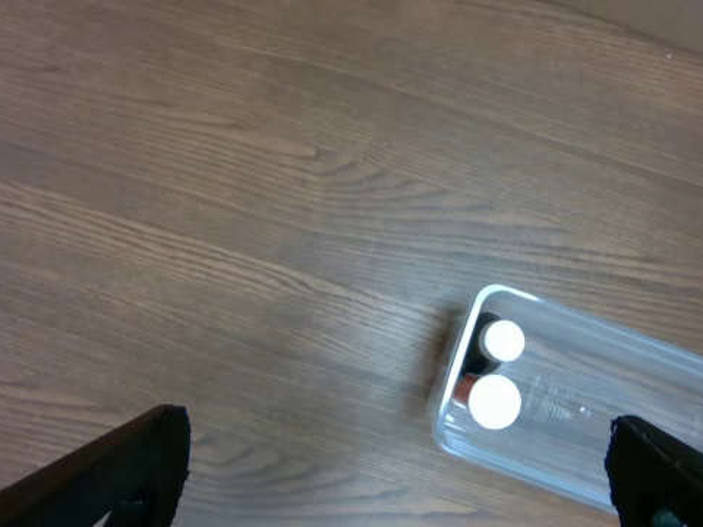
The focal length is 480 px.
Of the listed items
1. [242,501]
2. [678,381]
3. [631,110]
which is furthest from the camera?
[631,110]

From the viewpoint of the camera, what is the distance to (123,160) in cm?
47.1

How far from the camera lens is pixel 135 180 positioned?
0.468 metres

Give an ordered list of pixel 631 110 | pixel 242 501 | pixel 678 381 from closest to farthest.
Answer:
pixel 242 501 → pixel 678 381 → pixel 631 110

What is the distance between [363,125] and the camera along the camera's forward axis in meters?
0.485

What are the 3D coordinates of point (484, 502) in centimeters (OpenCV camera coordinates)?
(12.1, 21.9, 42.2)

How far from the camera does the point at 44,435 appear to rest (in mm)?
426

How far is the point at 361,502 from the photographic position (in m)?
0.421

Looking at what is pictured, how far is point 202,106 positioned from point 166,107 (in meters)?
0.035

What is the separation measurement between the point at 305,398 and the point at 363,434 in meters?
0.062

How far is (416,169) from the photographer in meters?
0.478

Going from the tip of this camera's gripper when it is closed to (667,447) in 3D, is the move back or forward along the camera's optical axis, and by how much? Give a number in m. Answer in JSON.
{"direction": "back", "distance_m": 0.022}

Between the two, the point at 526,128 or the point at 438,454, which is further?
the point at 526,128

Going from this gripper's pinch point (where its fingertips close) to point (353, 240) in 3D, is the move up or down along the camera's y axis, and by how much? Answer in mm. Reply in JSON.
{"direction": "up", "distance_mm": 56}

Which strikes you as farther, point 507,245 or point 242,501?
point 507,245

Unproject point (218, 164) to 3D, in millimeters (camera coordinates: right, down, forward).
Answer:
(-126, -95, 473)

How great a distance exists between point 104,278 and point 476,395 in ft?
1.129

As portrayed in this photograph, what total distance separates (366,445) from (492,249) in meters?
0.222

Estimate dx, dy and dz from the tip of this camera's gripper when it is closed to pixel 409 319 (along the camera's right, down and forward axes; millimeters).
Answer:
(47, 20, 356)

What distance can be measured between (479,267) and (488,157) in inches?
4.60

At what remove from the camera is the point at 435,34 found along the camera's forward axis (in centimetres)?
50.6

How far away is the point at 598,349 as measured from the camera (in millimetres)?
450

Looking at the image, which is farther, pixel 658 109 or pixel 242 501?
pixel 658 109

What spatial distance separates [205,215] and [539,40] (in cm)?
40.3

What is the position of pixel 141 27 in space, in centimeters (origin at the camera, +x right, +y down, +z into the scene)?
(-21.0, -23.8, 49.7)

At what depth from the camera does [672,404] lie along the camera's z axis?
1.448 ft

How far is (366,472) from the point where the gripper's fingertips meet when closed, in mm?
364
